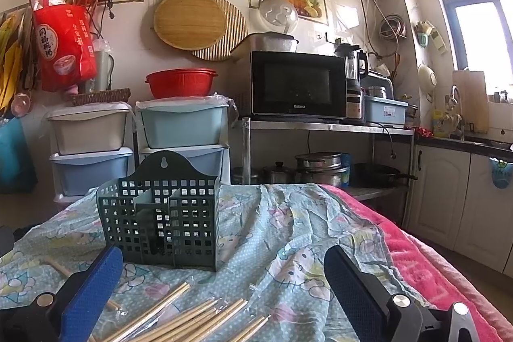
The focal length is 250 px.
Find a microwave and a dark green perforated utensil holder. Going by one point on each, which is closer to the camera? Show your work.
Microwave: at (297, 86), depth ≈ 88.1 cm
Dark green perforated utensil holder: at (162, 223), depth ≈ 33.0 cm
Compare the depths: 33.0 < 88.1
Closer to the camera: dark green perforated utensil holder
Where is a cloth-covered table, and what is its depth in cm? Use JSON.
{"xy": [307, 338], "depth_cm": 19.3}
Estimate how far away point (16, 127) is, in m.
0.843
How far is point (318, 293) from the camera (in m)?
0.264
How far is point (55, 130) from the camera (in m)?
0.770
